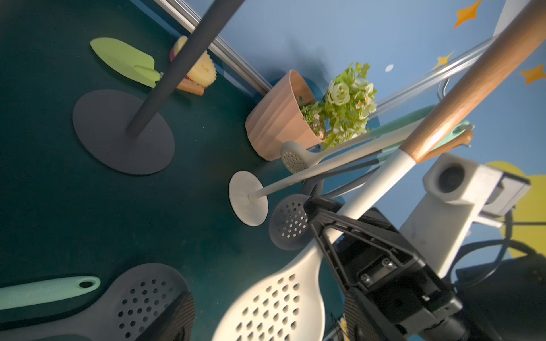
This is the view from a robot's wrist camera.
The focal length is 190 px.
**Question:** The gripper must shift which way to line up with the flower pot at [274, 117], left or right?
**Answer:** Right.

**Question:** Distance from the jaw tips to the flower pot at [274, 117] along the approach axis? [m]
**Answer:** 0.445 metres.

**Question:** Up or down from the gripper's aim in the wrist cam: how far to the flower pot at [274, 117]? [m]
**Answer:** 0.010 metres up.

